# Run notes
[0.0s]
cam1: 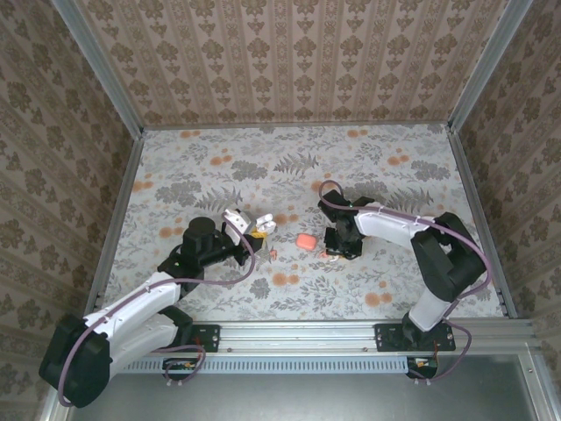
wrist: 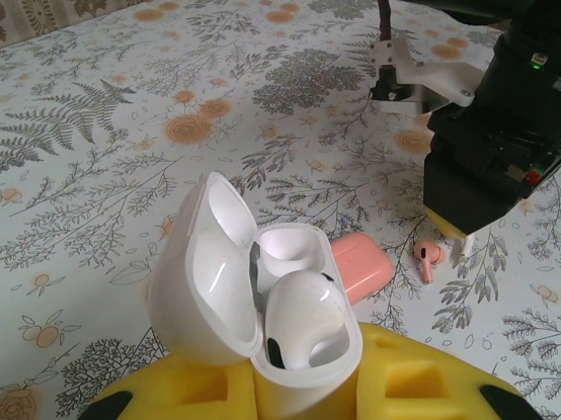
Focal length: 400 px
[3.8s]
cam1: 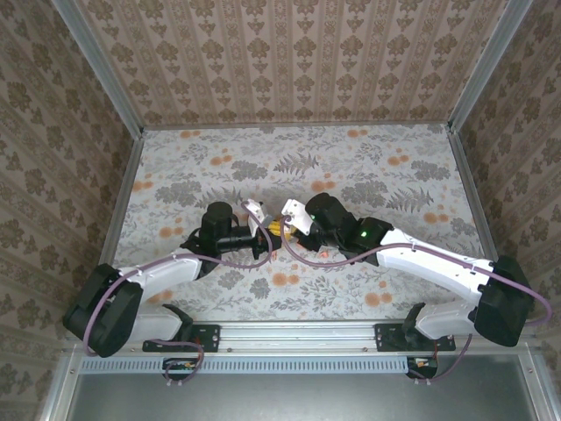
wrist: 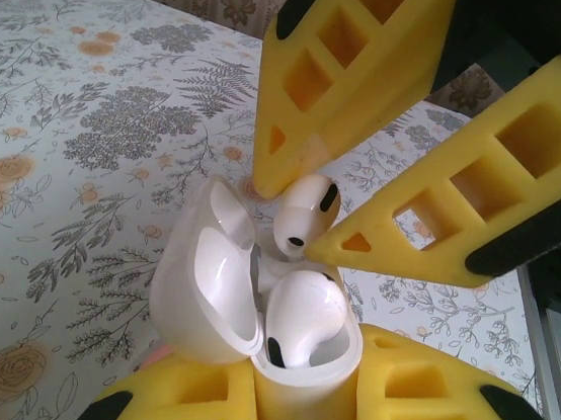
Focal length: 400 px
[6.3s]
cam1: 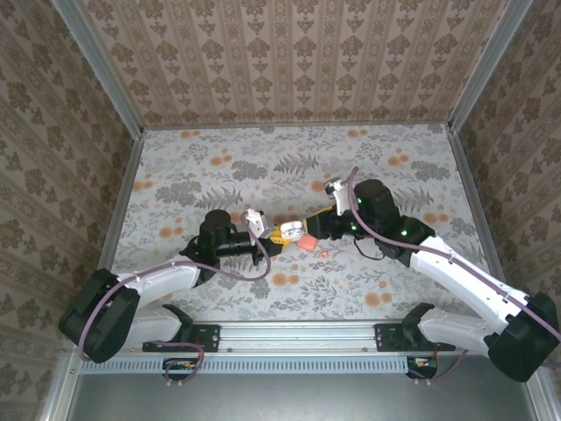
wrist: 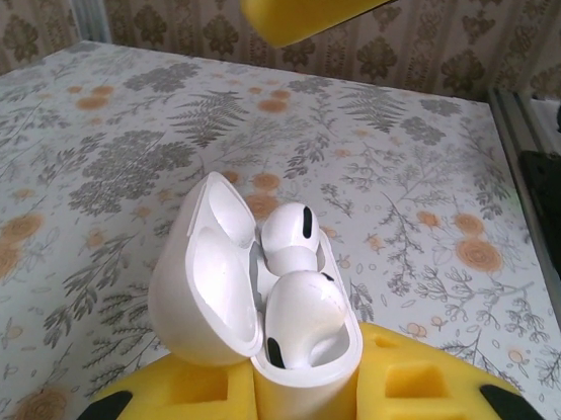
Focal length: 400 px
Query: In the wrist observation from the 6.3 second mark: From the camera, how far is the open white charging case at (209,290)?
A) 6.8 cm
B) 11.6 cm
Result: A) 6.8 cm
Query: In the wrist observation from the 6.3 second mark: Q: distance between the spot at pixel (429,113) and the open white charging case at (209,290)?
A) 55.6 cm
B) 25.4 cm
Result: A) 55.6 cm
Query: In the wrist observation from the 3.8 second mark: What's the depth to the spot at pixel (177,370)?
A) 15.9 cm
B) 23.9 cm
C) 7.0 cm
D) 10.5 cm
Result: C) 7.0 cm
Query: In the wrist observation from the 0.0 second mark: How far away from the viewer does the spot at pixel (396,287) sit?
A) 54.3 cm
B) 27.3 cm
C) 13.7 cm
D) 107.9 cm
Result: B) 27.3 cm
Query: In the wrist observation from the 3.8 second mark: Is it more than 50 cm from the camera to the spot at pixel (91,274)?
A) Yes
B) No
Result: B) No
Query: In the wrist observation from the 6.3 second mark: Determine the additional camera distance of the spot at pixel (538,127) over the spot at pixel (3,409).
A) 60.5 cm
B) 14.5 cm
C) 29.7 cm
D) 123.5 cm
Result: C) 29.7 cm
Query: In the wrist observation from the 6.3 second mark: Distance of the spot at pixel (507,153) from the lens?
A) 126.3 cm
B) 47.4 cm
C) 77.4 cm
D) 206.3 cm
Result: B) 47.4 cm
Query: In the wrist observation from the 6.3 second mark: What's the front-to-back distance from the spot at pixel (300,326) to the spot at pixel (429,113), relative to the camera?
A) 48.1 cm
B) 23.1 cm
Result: A) 48.1 cm
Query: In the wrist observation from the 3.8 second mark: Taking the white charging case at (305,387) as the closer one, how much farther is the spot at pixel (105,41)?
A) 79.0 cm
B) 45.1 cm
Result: B) 45.1 cm
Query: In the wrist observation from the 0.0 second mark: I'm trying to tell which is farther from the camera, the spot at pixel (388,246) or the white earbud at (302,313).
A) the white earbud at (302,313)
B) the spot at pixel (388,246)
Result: B) the spot at pixel (388,246)
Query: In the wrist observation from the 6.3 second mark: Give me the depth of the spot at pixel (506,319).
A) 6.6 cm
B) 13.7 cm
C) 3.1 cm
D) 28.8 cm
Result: D) 28.8 cm
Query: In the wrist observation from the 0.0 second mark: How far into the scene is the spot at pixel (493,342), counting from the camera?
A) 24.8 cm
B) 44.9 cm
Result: A) 24.8 cm
